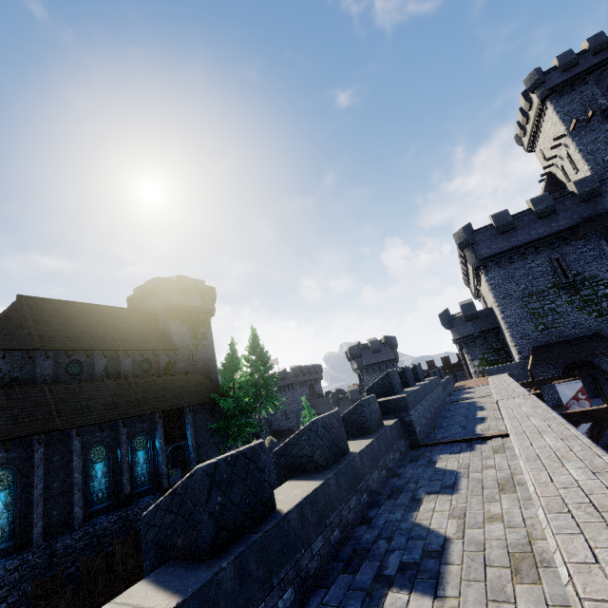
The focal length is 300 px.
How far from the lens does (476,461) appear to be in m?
7.63

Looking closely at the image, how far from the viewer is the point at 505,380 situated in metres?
14.1

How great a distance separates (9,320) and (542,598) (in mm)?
31198

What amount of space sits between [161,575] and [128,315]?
33.2 m

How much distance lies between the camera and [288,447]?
6449 mm

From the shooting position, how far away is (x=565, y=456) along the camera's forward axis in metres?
4.00

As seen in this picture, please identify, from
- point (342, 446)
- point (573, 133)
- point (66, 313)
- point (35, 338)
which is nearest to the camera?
point (342, 446)

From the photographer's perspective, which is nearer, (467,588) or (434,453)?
(467,588)

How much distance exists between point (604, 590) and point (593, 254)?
31.2 meters

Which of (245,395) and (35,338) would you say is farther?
(245,395)

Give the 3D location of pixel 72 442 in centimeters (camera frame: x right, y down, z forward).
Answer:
(-1498, 895, 1969)

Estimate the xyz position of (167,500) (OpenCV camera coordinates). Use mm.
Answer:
(-1725, 2482, 3846)

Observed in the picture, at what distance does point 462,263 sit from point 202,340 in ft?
105

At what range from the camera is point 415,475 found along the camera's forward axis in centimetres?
772

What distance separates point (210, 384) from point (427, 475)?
28212mm

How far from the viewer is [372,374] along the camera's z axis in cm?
4322

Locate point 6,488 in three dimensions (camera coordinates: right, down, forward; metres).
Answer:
(-16.46, 10.21, 16.80)

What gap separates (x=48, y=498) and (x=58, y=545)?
263cm

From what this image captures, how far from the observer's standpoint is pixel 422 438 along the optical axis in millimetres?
10812

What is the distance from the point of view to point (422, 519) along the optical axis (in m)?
5.40

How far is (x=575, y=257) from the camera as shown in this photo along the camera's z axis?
971 inches

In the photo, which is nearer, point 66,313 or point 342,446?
point 342,446

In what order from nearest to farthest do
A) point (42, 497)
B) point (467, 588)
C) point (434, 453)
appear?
point (467, 588) < point (434, 453) < point (42, 497)
